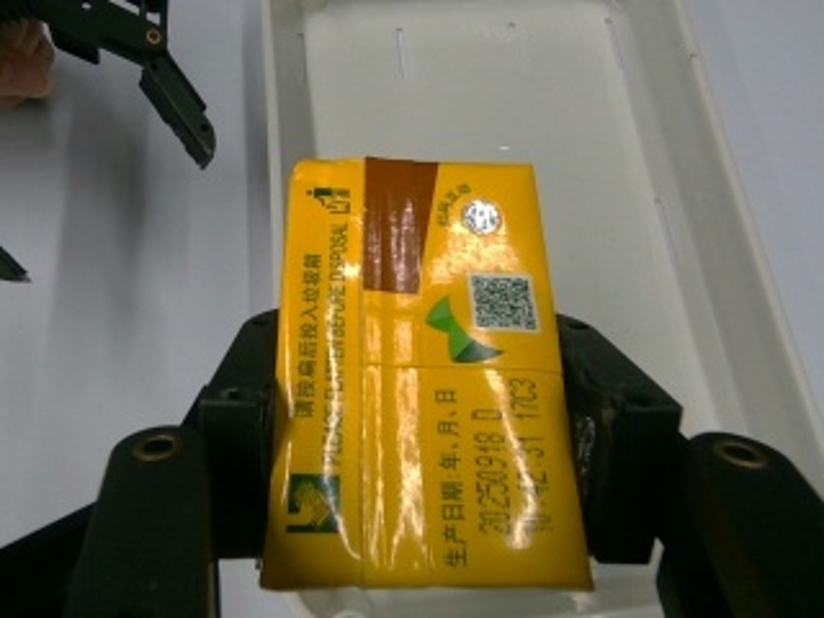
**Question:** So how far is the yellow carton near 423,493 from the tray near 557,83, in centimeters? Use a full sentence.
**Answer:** The direct distance between the yellow carton near 423,493 and the tray near 557,83 works out to 29.4 cm.

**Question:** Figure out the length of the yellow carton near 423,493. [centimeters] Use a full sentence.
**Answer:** Measured end to end, the yellow carton near 423,493 is approximately 6.4 cm.

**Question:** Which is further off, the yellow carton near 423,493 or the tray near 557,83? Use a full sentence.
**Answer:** Of the yellow carton near 423,493 and the tray near 557,83, the one farther from the camera is the tray.

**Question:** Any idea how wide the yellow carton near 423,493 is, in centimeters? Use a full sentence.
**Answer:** The yellow carton near 423,493 is approximately 4.1 cm in width.

